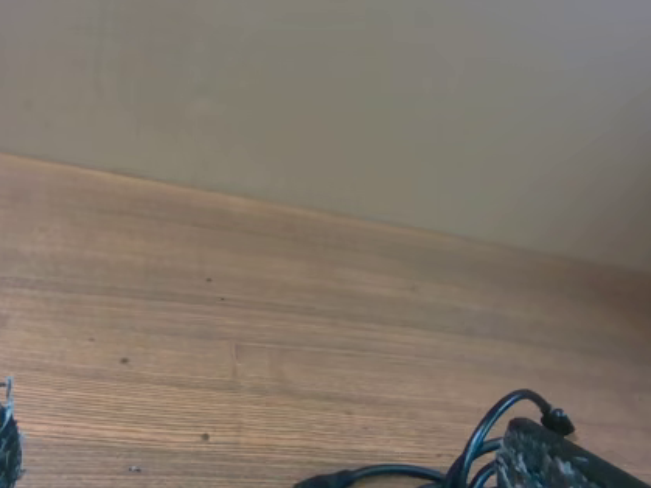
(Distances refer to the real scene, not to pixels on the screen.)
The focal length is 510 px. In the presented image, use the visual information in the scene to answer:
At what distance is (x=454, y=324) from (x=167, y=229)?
0.31 metres

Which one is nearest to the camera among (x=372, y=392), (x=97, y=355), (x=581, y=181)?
(x=97, y=355)

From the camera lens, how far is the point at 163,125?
571 mm

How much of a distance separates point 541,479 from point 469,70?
605mm

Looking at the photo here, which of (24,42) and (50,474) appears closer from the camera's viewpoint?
(50,474)

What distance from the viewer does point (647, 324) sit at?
673mm

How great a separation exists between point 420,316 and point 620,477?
1.455 feet

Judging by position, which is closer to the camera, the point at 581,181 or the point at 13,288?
the point at 13,288

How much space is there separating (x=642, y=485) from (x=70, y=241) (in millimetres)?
450

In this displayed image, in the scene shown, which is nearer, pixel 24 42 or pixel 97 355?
pixel 97 355

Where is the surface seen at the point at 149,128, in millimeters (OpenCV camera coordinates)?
(-204, -134, 569)

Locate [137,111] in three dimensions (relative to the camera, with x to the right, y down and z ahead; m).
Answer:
(-0.214, -0.151, 0.556)

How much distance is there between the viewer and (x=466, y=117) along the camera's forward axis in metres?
0.65

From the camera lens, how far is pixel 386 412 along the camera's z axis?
0.37m

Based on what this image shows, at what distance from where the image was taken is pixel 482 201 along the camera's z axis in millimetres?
721

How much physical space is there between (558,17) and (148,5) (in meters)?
0.46

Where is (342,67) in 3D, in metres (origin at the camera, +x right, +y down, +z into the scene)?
(0.018, -0.201, 0.587)

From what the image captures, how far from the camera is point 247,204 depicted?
61.6 cm

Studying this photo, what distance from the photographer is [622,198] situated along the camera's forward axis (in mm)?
770

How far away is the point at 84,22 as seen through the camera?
0.50 metres

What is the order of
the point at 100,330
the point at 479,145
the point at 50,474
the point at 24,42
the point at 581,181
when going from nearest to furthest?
1. the point at 50,474
2. the point at 100,330
3. the point at 24,42
4. the point at 479,145
5. the point at 581,181

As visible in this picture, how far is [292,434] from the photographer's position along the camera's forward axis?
0.33 metres

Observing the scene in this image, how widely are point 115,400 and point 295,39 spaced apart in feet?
1.40
